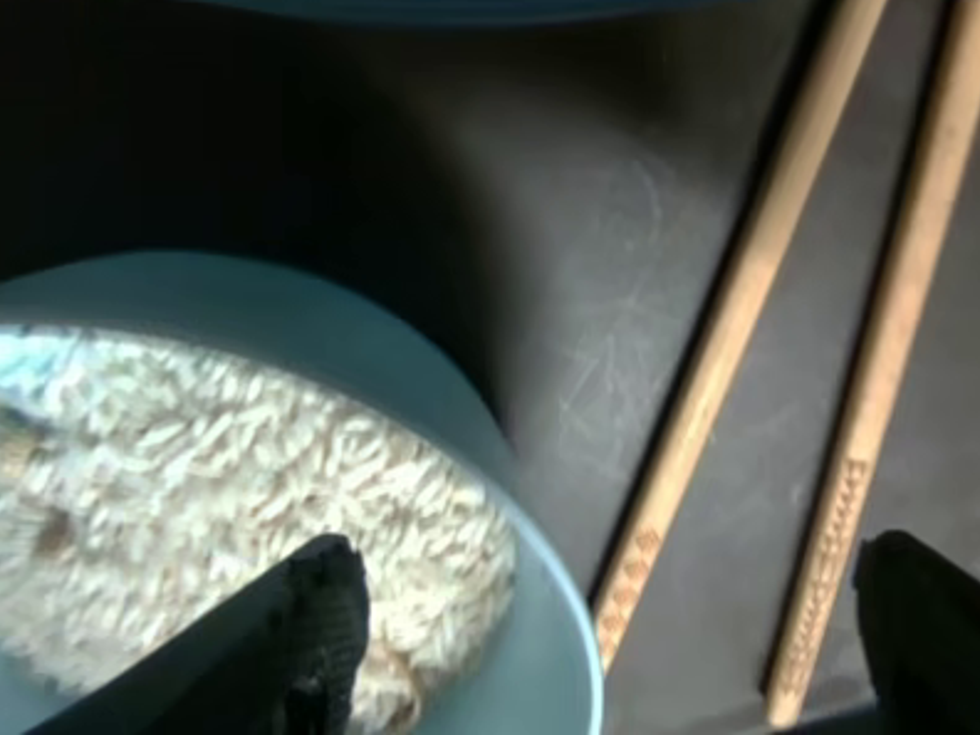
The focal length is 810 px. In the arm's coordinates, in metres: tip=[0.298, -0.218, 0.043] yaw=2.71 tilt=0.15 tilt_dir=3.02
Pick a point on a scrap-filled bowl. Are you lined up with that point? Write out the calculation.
Scrap-filled bowl: pixel (23, 508)
Spot straight below the gripper: (559, 376)
Gap right in the image ~ -0.085 m
Gap up in the image ~ -0.013 m
Image right, in the arm's axes = (cos(yaw), sin(yaw)) = (cos(2.71), sin(2.71)) = (-0.908, 0.418)
Image up, in the arm's axes = (-sin(yaw), cos(yaw)) = (-0.418, -0.908)
Move = gap right * image right + gap up * image up = -0.085 * (-0.908, 0.418) + (-0.013) * (-0.418, -0.908) = (0.083, -0.024) m
New position = tip + move = (0.298, -0.218) + (0.083, -0.024) = (0.381, -0.242) m
Distance to move = sqrt(0.083**2 + (-0.024)**2) = 0.086 m
Lined up (within 0.02 m)? 0.086 >= 0.02, so no
